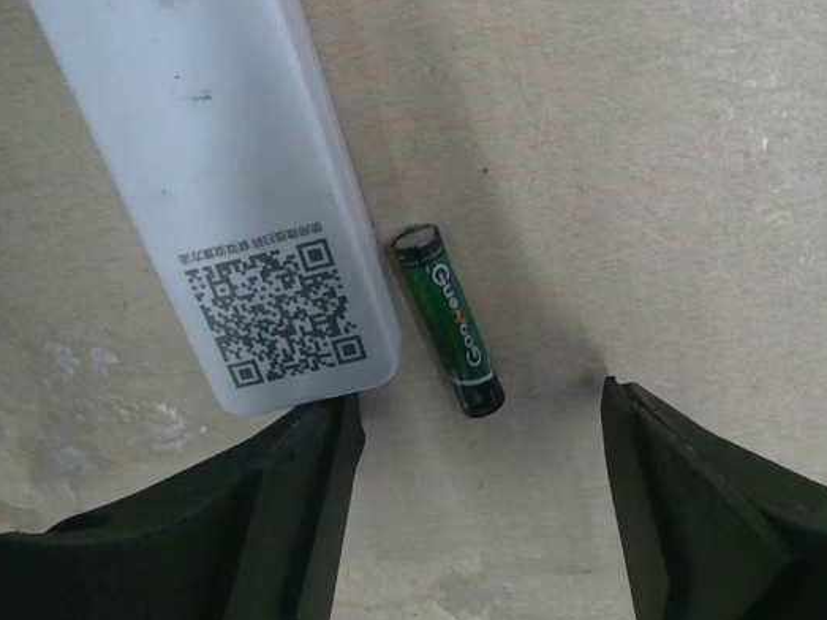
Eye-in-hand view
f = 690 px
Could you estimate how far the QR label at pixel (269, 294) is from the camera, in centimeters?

It's roughly 11.8 centimeters from the lens.

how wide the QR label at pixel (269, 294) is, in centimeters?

It's about 2.5 centimeters across.

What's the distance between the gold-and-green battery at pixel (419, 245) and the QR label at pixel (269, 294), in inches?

Approximately 1.2 inches.

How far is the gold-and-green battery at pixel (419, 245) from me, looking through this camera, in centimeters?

Its depth is about 13.2 centimeters.

